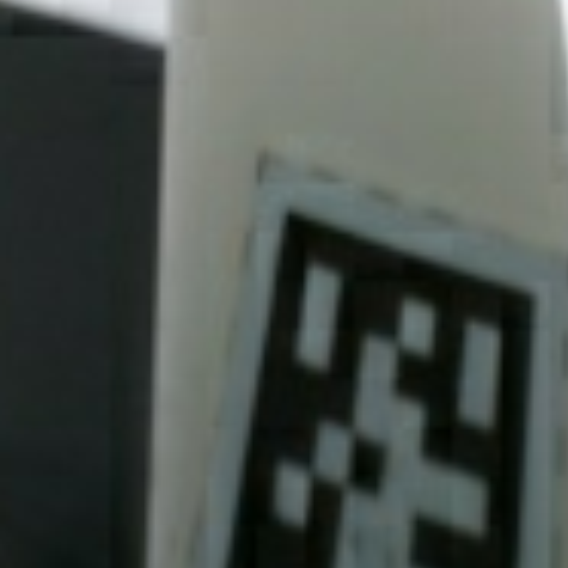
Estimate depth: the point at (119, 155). Measured from the camera, the point at (119, 155) is 8.2 inches away.
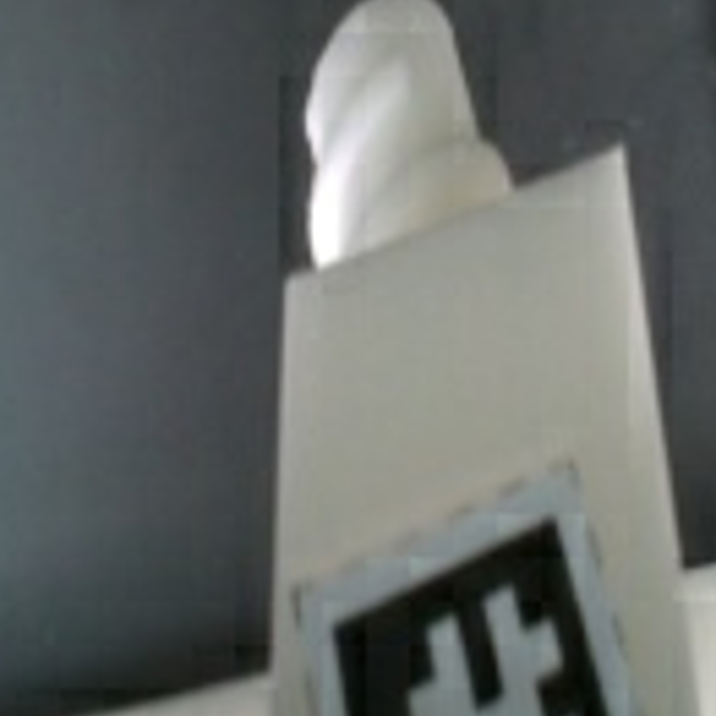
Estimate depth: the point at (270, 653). Measured from the camera, the point at (270, 653) is 8.5 inches away.
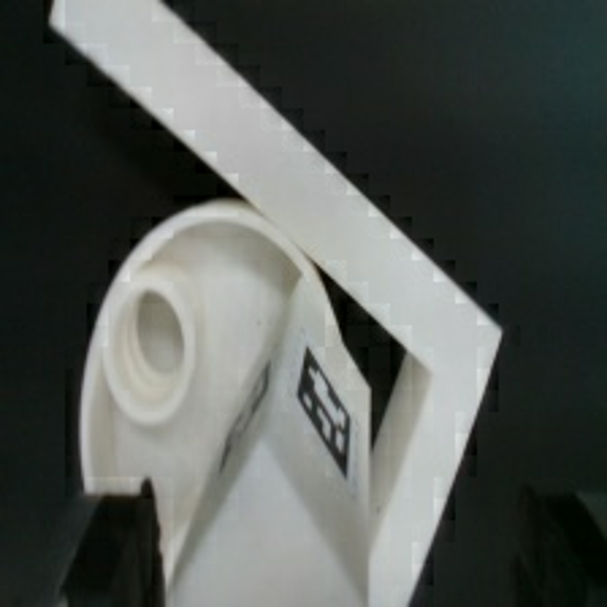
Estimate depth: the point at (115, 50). Measured from the camera, the point at (115, 50) is 5.6 inches away.
